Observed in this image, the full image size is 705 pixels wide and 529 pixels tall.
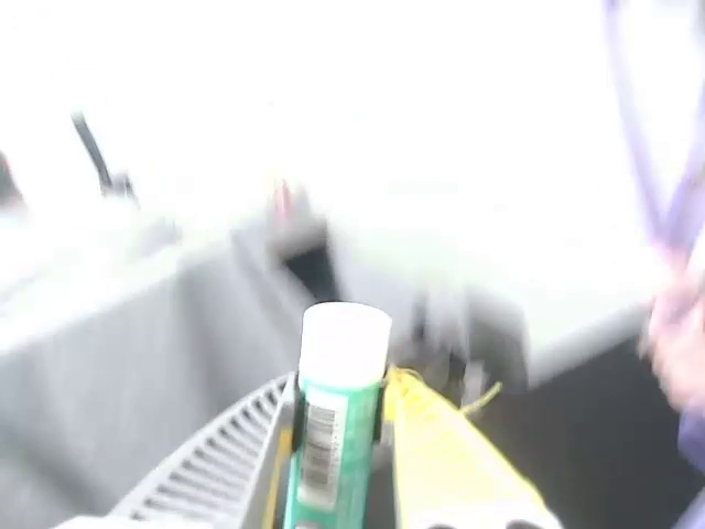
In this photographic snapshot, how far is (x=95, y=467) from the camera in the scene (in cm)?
52.1

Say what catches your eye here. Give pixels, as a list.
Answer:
- white cap (346,344)

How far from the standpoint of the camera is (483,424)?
468 mm
